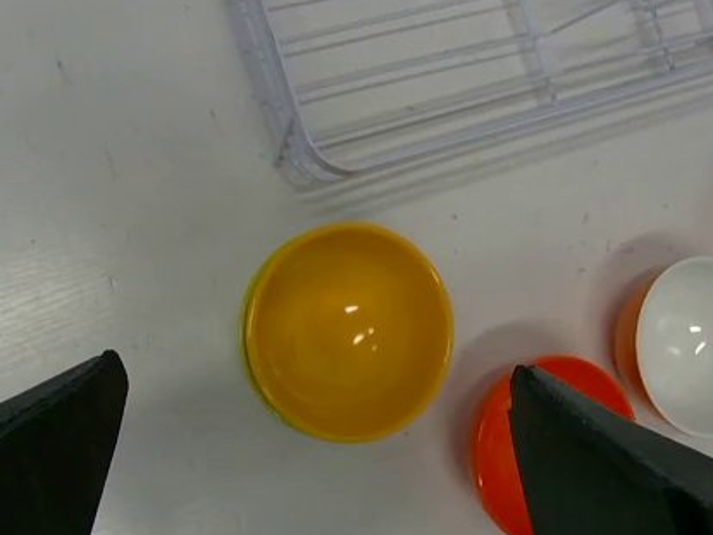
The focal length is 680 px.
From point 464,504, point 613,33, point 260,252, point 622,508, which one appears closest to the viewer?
point 622,508

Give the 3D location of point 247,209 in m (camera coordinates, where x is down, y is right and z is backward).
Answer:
(-0.034, -0.064, -0.397)

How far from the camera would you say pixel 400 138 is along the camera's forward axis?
17.23 inches

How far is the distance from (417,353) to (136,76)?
8.79 inches

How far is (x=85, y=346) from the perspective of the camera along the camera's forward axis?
35.8 centimetres

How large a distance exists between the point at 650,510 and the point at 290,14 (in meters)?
0.40

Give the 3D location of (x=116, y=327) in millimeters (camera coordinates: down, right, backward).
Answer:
(33, -132, -365)

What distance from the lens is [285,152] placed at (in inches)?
16.10

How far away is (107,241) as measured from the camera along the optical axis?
36.8cm

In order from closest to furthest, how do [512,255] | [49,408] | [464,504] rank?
[49,408] → [464,504] → [512,255]

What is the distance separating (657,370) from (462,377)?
0.16m

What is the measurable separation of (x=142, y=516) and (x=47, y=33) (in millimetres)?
270

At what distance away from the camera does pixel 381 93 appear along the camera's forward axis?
17.16 inches

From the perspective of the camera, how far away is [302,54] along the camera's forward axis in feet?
1.38

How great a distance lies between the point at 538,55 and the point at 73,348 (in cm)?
36.1

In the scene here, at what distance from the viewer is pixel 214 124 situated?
397 millimetres

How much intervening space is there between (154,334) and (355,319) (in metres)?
0.11

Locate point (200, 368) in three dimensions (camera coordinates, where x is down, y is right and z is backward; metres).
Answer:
(0.058, -0.088, -0.378)

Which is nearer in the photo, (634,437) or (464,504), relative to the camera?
(634,437)

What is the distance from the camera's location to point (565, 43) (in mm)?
491

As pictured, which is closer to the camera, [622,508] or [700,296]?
[622,508]

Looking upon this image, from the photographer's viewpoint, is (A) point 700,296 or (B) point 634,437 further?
(A) point 700,296

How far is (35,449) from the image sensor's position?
10.5 cm
